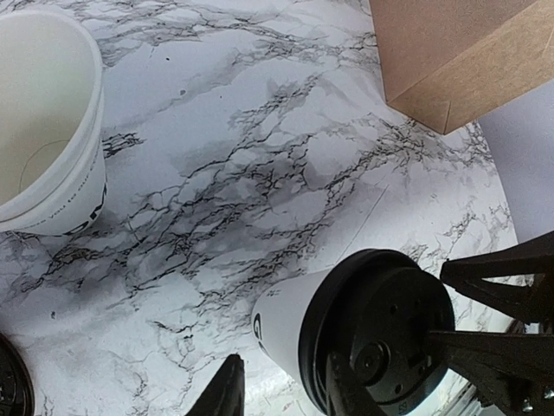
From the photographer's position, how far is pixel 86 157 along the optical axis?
0.088 metres

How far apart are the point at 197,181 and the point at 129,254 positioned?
0.244 ft

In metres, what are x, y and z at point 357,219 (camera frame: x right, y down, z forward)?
(0.072, 0.006, 0.271)

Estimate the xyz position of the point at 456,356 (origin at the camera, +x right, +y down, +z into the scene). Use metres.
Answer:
(0.077, 0.063, 0.102)

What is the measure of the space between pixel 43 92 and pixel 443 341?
0.222 meters

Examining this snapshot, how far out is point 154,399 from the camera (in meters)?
0.166

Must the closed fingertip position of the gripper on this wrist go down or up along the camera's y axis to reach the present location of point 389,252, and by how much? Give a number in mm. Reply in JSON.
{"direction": "up", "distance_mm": 35}

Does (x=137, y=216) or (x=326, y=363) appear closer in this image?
(x=326, y=363)

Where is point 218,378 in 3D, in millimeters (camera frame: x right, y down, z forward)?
(-19, 48, 75)

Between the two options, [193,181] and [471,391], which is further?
[471,391]

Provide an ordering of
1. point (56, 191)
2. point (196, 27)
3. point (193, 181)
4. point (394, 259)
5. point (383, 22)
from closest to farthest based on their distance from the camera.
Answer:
point (56, 191) < point (394, 259) < point (193, 181) < point (196, 27) < point (383, 22)

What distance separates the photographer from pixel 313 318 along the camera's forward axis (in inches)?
4.31

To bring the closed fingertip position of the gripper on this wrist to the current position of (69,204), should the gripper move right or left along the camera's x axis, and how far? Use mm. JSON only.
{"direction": "left", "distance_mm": 93}

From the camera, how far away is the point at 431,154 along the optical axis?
348mm

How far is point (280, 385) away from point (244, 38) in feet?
1.061

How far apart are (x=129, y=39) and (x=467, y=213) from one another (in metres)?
0.462

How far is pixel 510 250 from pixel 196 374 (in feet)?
0.696

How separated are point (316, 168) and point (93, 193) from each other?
0.186 metres

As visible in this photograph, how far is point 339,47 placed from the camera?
32.1 cm

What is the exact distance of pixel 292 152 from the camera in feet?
0.838

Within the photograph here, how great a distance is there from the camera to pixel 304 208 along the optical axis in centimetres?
24.8

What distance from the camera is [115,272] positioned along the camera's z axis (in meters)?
0.176

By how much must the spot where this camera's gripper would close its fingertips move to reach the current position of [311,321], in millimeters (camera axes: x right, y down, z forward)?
(10, -11, 16)

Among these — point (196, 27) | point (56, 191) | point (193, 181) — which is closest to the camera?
point (56, 191)

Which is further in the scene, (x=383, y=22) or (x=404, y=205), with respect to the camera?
(x=383, y=22)

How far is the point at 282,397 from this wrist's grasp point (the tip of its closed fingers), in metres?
0.145

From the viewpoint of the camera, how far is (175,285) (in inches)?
7.56
